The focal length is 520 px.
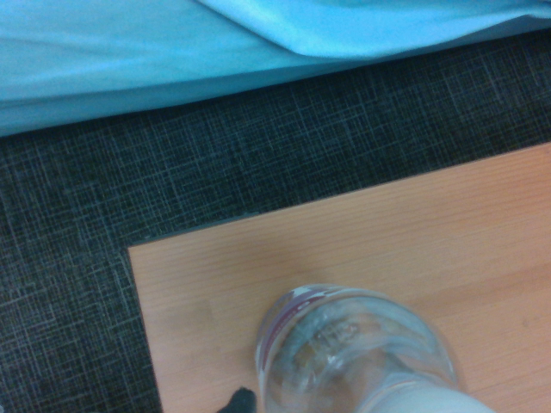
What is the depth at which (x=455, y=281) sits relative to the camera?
30.9cm

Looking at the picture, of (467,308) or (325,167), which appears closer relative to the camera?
(467,308)

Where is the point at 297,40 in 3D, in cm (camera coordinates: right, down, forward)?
(2.2, -15.8, 49.8)

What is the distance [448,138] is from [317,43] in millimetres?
397

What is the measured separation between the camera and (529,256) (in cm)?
31.3

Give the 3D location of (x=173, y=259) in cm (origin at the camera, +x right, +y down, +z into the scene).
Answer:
(-5.8, 3.0, 29.9)

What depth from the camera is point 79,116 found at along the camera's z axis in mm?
622

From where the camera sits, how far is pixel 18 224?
30.01 inches

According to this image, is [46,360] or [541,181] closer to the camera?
[541,181]

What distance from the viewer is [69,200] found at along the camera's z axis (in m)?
0.772

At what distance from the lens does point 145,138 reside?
792mm

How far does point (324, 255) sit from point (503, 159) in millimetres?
124

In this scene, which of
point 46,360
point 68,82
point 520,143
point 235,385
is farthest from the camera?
point 520,143

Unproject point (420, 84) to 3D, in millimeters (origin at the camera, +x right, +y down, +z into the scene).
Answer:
(231, -194, 832)

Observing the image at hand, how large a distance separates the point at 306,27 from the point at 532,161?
257 millimetres

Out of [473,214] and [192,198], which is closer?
[473,214]

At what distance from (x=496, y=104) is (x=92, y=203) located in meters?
0.643

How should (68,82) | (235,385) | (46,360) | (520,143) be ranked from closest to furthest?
(235,385)
(68,82)
(46,360)
(520,143)

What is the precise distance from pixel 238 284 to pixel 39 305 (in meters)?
0.557

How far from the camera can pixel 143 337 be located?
2.484 feet

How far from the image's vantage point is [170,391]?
0.961 feet

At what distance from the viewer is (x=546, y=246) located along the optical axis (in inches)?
12.38

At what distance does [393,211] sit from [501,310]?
0.085m
